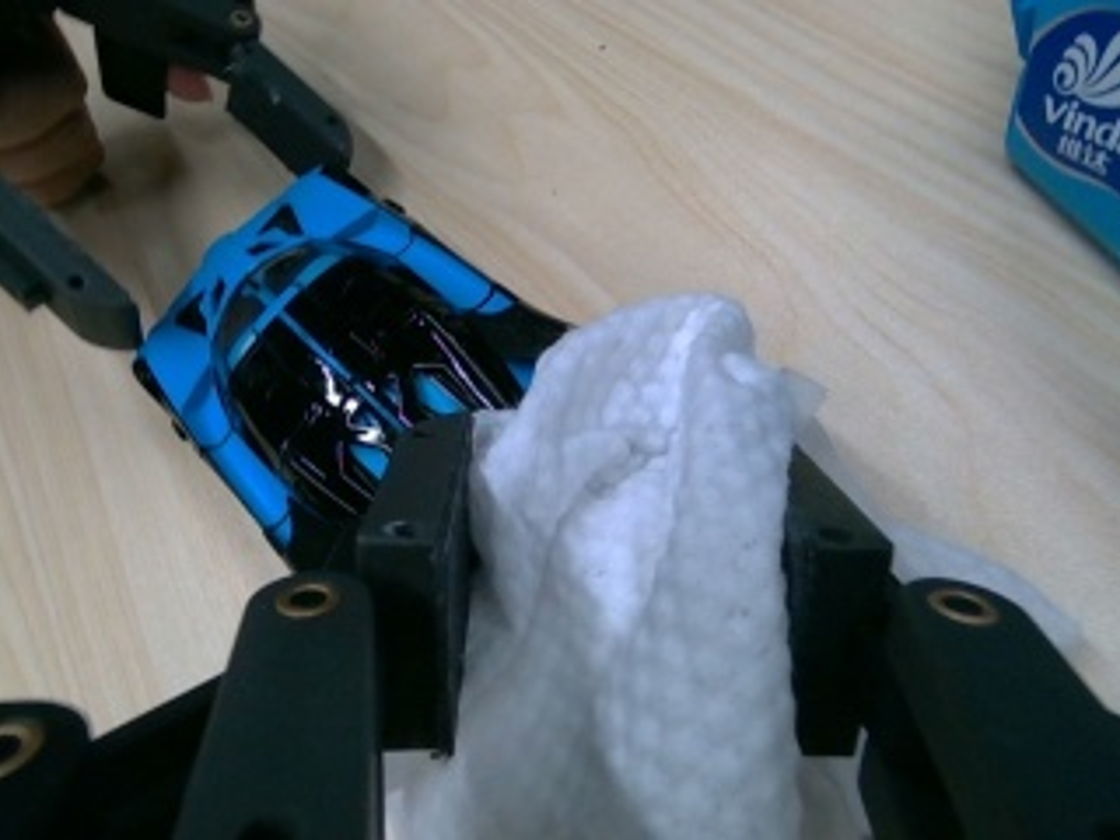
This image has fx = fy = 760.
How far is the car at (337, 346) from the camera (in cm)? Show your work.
Real size ≈ 6.3 cm
Opposite edges: (204, 456), (452, 252)
Size in pixels = √((452 − 204)² + (456 − 252)²) = 321 px
Depth = focal length × real size ÷ size in pixels = 760 × 6.3 ÷ 321 = 14.9 cm
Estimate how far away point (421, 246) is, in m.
0.155
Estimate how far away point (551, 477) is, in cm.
9.2
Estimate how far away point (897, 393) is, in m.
0.135
